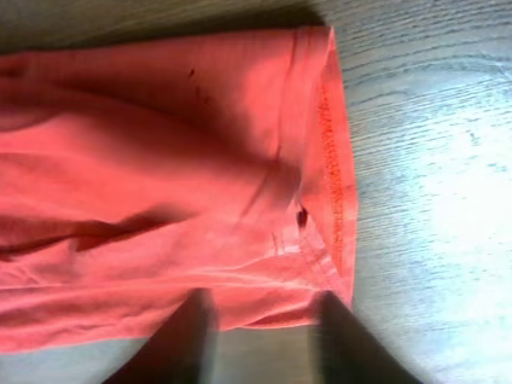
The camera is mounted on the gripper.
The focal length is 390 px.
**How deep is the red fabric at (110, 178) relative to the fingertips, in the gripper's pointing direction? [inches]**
4.3 inches.

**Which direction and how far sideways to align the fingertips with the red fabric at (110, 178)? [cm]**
Left 7.9 centimeters.

